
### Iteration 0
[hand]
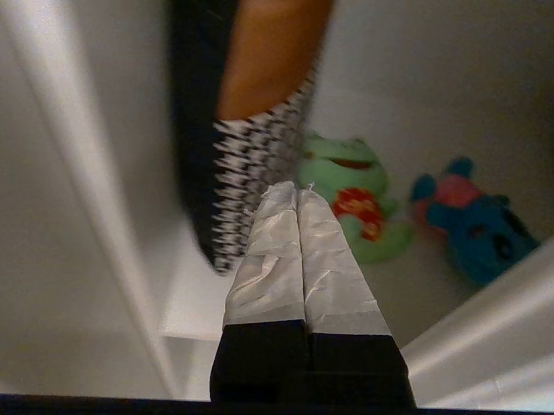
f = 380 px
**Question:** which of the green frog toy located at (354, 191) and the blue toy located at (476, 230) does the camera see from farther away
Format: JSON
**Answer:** {"answer": "green frog toy"}

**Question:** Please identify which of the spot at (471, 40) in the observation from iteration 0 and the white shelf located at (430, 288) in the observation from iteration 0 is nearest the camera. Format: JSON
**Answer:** {"answer": "white shelf located at (430, 288) in the observation from iteration 0"}

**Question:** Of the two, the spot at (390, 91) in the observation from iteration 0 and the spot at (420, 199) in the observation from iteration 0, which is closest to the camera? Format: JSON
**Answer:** {"answer": "spot at (420, 199) in the observation from iteration 0"}


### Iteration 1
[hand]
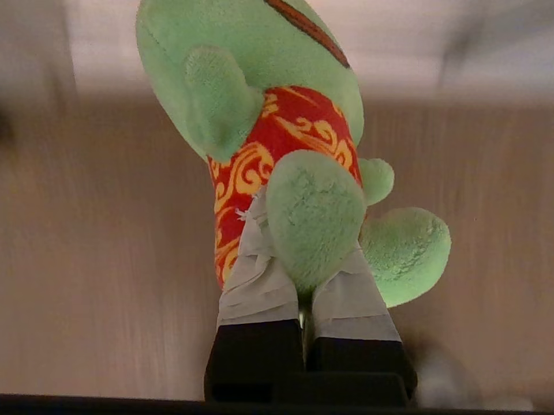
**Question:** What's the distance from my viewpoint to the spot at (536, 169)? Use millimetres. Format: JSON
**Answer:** {"answer_mm": 982}

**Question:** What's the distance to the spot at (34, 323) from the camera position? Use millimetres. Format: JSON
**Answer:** {"answer_mm": 657}

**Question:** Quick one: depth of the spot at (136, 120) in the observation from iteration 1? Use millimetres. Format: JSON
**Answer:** {"answer_mm": 690}

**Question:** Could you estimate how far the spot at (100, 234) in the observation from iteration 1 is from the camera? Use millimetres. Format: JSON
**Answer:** {"answer_mm": 684}


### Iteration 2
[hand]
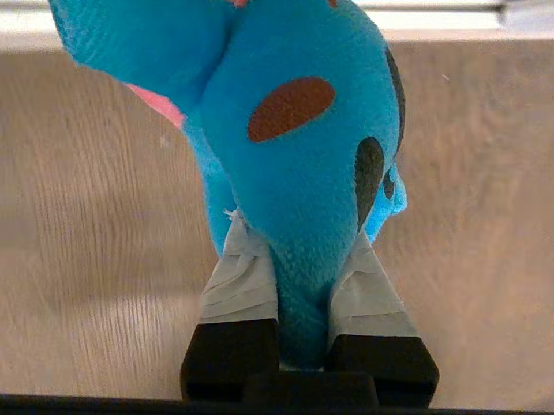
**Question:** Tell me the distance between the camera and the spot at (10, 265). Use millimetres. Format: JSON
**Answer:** {"answer_mm": 440}

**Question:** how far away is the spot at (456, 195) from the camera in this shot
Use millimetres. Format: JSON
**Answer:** {"answer_mm": 674}

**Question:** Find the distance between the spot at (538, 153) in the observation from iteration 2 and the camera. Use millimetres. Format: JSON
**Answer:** {"answer_mm": 709}

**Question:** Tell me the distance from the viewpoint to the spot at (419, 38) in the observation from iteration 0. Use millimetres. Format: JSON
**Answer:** {"answer_mm": 672}

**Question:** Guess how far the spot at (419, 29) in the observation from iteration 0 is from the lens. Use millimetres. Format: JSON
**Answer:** {"answer_mm": 659}

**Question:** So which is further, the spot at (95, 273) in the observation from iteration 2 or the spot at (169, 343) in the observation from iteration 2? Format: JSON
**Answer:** {"answer": "spot at (169, 343) in the observation from iteration 2"}

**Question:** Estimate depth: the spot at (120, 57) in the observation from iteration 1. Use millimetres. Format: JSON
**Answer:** {"answer_mm": 613}

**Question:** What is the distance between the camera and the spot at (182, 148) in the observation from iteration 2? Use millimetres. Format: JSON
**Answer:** {"answer_mm": 474}

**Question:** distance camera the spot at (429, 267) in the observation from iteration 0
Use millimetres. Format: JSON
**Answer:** {"answer_mm": 488}

